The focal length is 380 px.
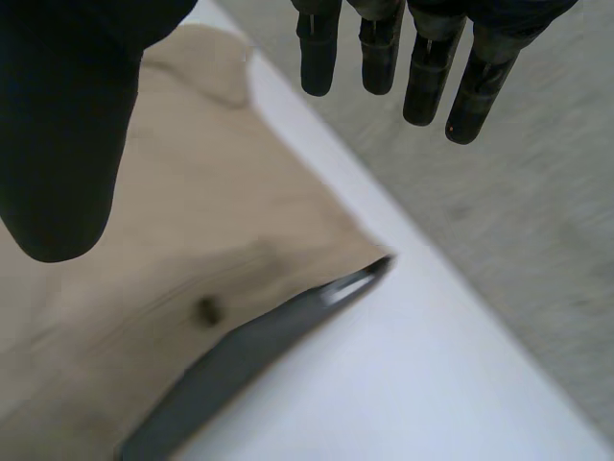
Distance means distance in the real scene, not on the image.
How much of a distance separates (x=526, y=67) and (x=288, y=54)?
1.368ft

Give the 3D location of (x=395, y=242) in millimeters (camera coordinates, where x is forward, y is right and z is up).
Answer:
(538, 131, -21)

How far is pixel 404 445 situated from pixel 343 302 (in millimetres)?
123

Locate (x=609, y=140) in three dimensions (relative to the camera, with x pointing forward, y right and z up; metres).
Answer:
(0.476, 0.389, 0.110)

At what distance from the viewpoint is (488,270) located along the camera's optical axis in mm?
573

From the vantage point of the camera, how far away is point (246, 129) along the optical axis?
0.466 m

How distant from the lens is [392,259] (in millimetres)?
486

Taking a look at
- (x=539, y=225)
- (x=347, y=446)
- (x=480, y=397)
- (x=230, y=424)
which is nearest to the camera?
(x=230, y=424)

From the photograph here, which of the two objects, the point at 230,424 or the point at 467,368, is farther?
the point at 467,368

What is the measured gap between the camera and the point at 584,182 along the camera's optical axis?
1.625 feet

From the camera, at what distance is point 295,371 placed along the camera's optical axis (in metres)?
0.259

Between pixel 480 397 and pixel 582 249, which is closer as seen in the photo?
pixel 480 397

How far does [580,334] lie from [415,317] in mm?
283

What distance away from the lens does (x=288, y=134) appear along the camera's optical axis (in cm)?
56.6

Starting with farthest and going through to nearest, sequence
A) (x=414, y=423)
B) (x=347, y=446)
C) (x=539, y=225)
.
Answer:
1. (x=539, y=225)
2. (x=414, y=423)
3. (x=347, y=446)

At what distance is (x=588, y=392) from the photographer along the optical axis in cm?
51.7

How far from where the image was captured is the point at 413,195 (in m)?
0.627

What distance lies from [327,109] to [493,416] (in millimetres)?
543

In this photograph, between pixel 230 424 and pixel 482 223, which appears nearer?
pixel 230 424

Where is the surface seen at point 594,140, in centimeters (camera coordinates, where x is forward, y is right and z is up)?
(48.5, 37.7, 11.2)

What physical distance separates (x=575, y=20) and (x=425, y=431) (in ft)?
1.744

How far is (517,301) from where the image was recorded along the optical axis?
0.555m

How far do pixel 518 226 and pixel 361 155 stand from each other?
0.907 ft
